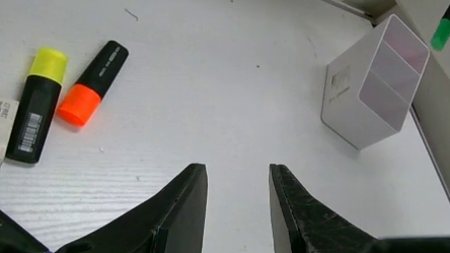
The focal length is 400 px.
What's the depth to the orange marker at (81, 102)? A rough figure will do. 0.34 m
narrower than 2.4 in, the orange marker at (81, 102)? yes
